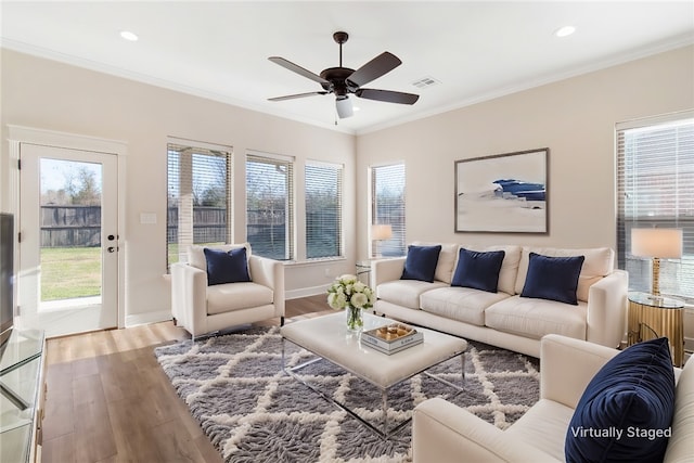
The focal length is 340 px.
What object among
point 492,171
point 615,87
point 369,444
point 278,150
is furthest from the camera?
point 278,150

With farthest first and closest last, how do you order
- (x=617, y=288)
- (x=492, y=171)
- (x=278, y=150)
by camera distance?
1. (x=278, y=150)
2. (x=492, y=171)
3. (x=617, y=288)

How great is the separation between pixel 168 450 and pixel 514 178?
401 centimetres

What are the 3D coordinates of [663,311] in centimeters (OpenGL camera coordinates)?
(236, -60, -251)

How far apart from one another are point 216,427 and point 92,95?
350cm

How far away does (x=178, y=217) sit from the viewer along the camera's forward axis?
4.09 meters

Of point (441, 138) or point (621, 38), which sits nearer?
point (621, 38)

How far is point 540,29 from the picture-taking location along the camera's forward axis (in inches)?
108

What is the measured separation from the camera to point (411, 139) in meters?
4.99

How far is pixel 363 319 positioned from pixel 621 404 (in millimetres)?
2056

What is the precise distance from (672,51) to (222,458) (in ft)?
14.9

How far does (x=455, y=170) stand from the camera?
4.45 m

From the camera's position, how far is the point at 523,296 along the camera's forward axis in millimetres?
3135

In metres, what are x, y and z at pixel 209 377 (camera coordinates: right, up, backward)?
(-1.01, -1.08, -2.49)

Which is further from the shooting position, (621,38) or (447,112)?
(447,112)

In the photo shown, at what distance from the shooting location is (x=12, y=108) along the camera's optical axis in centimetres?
307

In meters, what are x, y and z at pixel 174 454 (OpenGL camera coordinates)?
(-0.89, -1.15, -1.73)

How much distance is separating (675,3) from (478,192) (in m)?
2.24

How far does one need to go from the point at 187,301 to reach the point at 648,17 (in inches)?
178

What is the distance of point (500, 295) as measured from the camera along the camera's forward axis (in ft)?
10.6

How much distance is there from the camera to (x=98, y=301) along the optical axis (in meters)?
3.54

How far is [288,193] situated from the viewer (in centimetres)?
516
